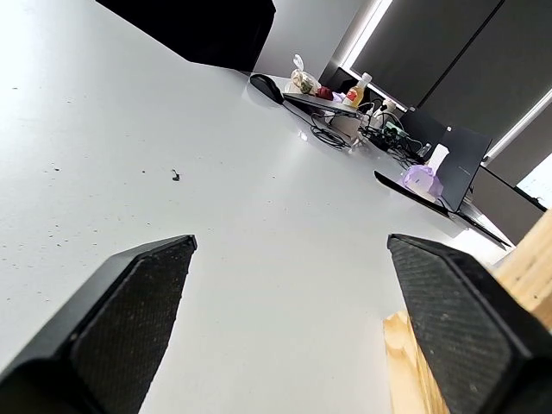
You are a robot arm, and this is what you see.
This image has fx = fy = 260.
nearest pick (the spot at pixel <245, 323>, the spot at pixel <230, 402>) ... The spot at pixel <230, 402>
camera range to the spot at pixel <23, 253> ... 118 millimeters
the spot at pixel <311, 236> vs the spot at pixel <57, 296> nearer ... The spot at pixel <57, 296>
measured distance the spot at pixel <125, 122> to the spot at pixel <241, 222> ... 142 millimeters
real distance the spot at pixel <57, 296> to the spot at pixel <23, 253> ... 28 millimeters
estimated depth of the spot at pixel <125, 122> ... 238 millimeters
